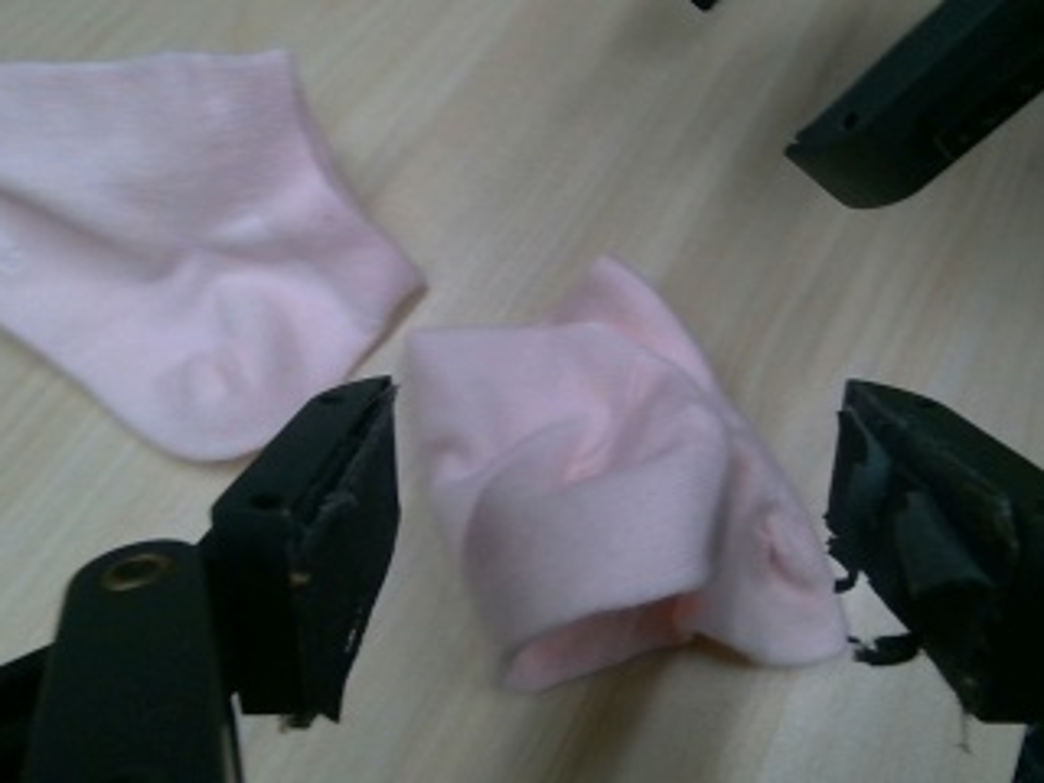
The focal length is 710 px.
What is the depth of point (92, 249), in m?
0.168
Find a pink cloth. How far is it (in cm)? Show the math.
Position in the image: (187, 269)
Edges: (183, 58), (204, 459)
Size in the image = sqrt((204 - 183)^2 + (459 - 58)^2) = 402 px
True size: about 8.8 cm
Distance from the camera = focal length * true size / size in the image = 710 * 8.8 / 402 = 15.5 cm
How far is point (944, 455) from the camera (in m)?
0.078
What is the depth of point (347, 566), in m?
0.081
